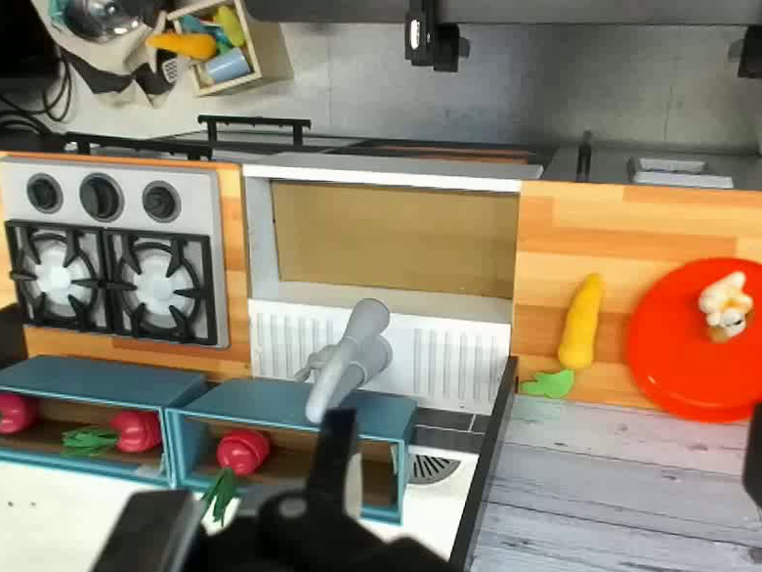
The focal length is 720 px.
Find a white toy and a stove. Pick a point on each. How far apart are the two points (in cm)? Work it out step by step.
White toy: at (726, 303), depth ≈ 73.0 cm
Stove: at (112, 264), depth ≈ 93.5 cm
Offset in the image plane ≈ 71.9 cm
Depth offset = 93.5 - 73.0 = 20.5 cm
Total distance = √(offset in the image plane² + depth offset²) = √(71.9² + 20.5²) = 74.8 cm
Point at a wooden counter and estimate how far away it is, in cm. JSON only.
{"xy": [639, 216], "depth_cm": 74.8}
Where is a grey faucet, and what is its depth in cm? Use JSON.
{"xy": [351, 356], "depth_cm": 72.8}
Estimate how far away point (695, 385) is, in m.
0.787
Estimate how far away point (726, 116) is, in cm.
117.9
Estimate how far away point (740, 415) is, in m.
0.773
